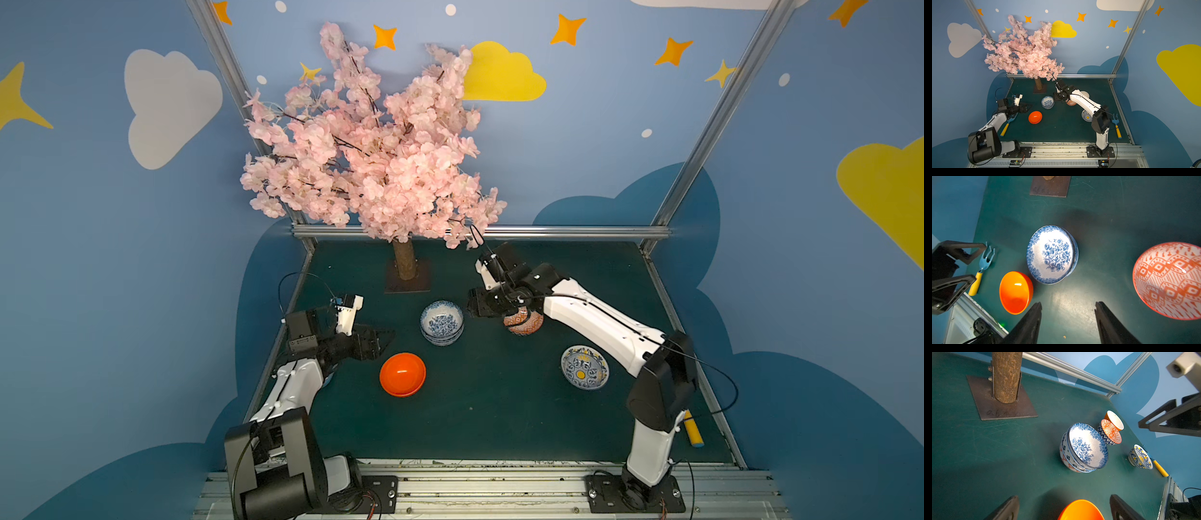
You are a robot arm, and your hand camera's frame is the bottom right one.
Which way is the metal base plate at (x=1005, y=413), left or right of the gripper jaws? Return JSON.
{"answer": "left"}
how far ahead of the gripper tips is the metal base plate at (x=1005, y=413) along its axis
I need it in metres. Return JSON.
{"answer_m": 0.184}
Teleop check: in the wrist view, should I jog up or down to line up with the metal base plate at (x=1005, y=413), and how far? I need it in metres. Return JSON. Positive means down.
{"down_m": -0.041}
